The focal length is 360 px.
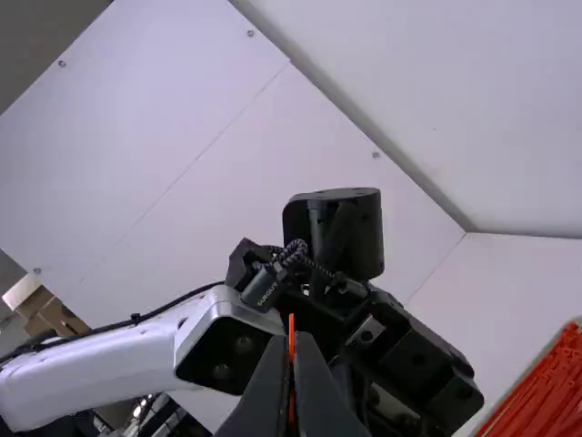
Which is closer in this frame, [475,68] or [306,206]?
[306,206]

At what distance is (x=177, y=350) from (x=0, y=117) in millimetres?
931

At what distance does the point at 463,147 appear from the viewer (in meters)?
0.673

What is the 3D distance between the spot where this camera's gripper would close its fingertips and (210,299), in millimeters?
78

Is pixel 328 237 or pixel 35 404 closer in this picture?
pixel 328 237

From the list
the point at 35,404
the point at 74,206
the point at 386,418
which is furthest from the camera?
the point at 74,206

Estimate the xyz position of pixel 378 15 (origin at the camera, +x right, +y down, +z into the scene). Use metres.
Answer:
(0.140, -0.337, 0.573)

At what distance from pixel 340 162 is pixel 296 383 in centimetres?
82.8

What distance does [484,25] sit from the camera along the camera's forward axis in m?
0.445

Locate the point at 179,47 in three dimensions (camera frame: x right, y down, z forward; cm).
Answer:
(-26.4, -41.0, 83.1)

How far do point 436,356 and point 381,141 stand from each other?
2.649ft

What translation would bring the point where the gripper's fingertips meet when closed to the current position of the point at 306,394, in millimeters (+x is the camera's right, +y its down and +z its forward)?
(2, -4, -32)

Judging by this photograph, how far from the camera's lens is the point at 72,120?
0.812 m

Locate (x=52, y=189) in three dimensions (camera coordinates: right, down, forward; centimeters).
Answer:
(-55.1, -7.6, 81.1)

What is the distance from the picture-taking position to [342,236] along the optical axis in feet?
0.751

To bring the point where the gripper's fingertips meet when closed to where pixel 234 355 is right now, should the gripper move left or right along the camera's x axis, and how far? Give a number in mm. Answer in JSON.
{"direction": "left", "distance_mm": 26}

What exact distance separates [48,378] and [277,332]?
0.762 feet

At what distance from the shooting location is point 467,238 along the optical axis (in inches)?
34.44

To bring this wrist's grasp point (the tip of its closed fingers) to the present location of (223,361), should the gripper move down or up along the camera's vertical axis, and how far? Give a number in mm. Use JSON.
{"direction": "down", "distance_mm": 27}

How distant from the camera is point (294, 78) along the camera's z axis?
85.8 cm

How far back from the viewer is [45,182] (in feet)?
2.658

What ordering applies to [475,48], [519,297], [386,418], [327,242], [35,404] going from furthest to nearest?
[519,297]
[475,48]
[35,404]
[327,242]
[386,418]

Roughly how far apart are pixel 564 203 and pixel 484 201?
0.190 meters

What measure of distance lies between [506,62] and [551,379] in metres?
0.402

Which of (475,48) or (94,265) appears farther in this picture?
(94,265)

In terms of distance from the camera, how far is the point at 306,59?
883 mm

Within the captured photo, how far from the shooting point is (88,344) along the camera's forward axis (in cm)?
28.8
